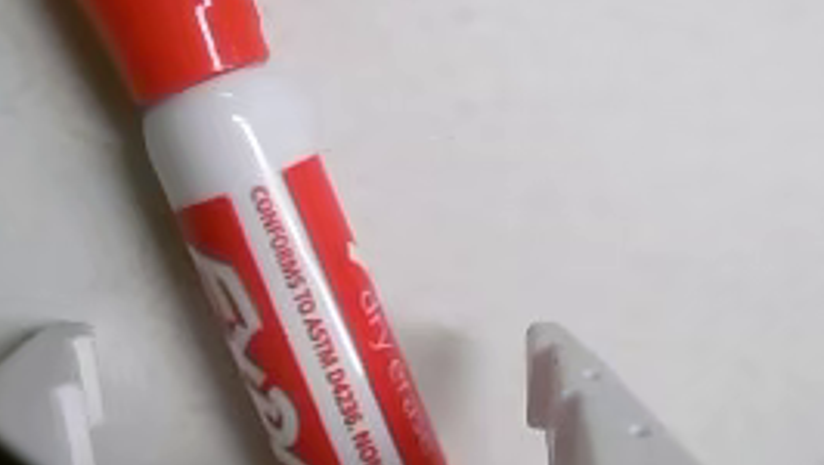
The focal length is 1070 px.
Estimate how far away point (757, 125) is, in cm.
16.1
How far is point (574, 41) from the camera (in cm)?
15.3
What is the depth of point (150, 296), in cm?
13.8
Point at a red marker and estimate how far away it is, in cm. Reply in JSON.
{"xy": [289, 330], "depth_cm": 12.6}
